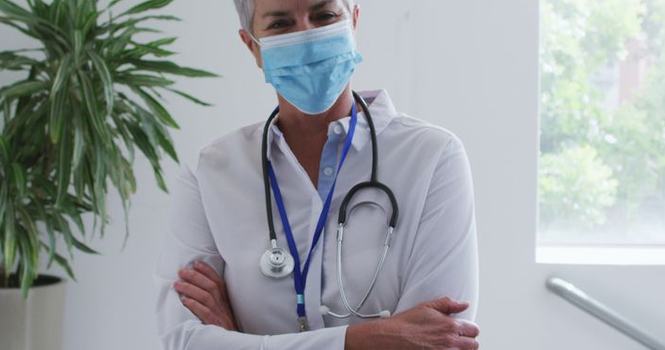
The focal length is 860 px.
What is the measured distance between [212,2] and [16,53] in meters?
0.79

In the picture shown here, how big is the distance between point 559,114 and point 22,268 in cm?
234

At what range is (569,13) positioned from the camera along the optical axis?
12.7ft

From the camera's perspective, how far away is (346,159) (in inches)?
59.5

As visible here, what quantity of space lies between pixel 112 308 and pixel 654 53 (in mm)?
2595

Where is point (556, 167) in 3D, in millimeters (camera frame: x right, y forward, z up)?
(994, 3886, 35)

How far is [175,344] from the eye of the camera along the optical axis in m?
1.49

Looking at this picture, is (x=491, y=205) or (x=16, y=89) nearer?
(x=16, y=89)

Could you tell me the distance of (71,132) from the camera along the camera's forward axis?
2.81 metres

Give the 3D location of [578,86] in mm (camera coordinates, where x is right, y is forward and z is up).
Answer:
(1089, 3871, 393)

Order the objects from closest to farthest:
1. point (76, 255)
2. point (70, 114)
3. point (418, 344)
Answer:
point (418, 344), point (70, 114), point (76, 255)

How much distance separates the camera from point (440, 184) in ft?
4.92

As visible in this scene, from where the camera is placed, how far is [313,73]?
1492 millimetres

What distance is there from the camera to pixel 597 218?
391cm

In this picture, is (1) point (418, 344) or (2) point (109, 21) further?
(2) point (109, 21)

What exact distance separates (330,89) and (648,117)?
2763 millimetres

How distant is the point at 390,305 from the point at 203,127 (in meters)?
2.13

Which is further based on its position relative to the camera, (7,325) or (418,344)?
(7,325)

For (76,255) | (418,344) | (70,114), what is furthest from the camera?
(76,255)

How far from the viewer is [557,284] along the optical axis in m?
3.54

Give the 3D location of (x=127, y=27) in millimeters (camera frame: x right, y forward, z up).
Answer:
(-721, 2996, 518)

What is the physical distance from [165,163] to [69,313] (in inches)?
28.4

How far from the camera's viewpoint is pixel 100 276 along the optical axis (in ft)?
11.4
